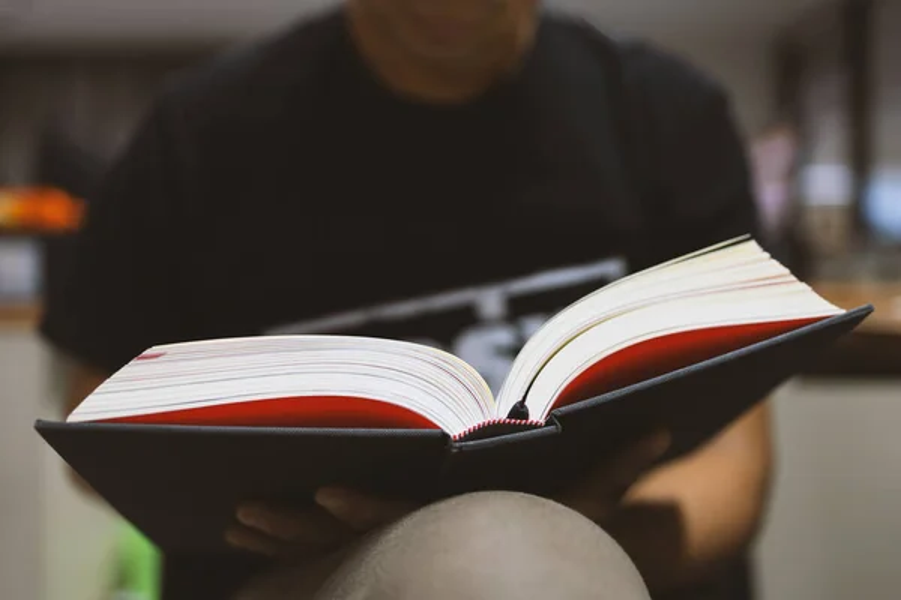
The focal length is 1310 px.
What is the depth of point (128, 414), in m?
0.50
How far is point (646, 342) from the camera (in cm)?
53.0
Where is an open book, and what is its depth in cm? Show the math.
Pixel: (439, 401)
Edges: (72, 467), (865, 317)
Size in pixels = √((865 - 72)² + (467 - 317)²) = 807 px
True size ≈ 31.7 cm
Depth = focal length × true size / size in pixels = 1310 × 31.7 / 807 = 51.5 cm
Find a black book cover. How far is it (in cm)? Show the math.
Pixel: (415, 462)
Edges: (102, 492), (865, 312)
Size in pixels = √((865 - 102)² + (492 - 312)²) = 784 px
True size ≈ 31.3 cm
Depth = focal length × true size / size in pixels = 1310 × 31.3 / 784 = 52.3 cm
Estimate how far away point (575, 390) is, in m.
0.52
